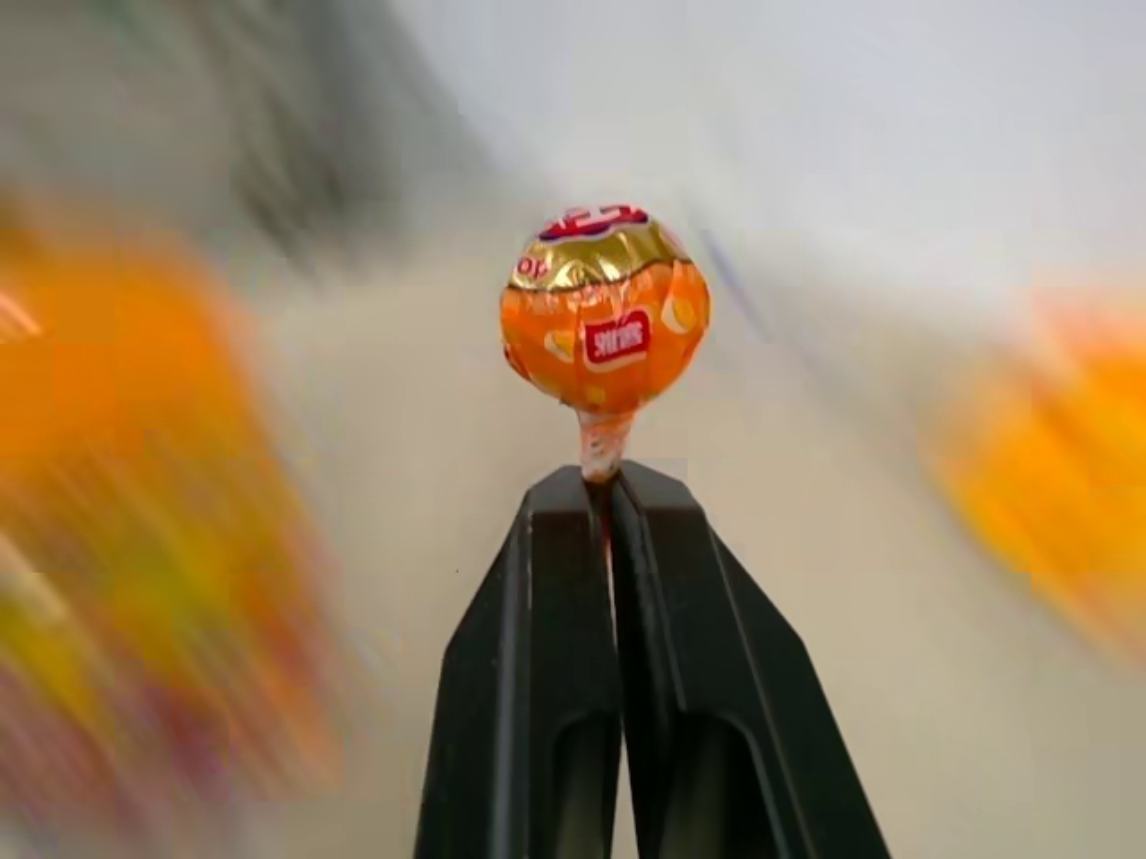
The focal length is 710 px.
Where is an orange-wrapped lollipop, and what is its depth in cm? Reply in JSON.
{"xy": [604, 314], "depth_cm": 8.3}
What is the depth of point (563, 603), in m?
0.066
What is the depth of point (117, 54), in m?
0.802
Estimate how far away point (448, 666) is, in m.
0.065
